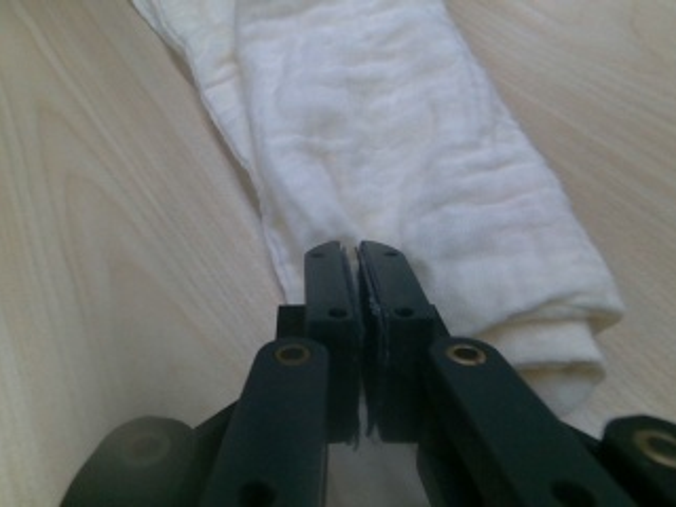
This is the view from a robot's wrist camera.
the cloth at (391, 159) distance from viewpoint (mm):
109
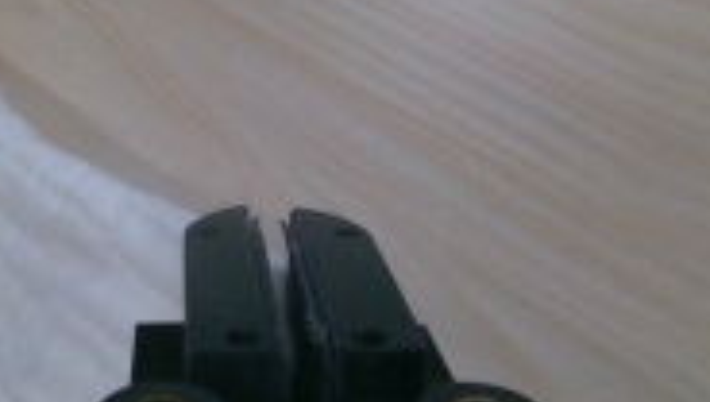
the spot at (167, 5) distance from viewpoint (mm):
225
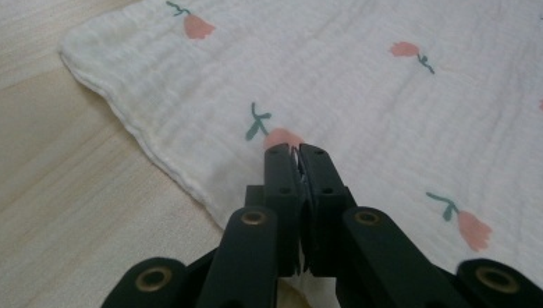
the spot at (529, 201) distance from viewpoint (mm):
139
